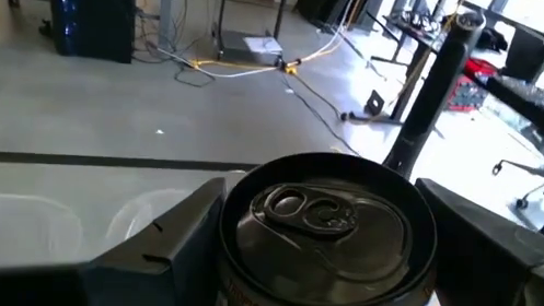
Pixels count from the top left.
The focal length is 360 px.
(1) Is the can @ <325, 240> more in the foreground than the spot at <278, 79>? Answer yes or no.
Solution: yes
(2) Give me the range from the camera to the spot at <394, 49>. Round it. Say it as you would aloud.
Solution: twelve feet
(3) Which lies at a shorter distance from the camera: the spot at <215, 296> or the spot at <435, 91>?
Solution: the spot at <215, 296>
